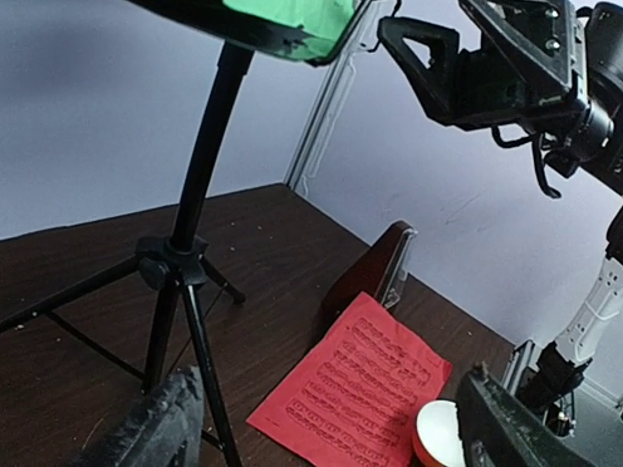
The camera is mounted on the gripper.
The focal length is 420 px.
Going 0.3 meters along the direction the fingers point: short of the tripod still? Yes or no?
No.
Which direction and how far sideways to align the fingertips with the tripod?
0.126 meters to the left.
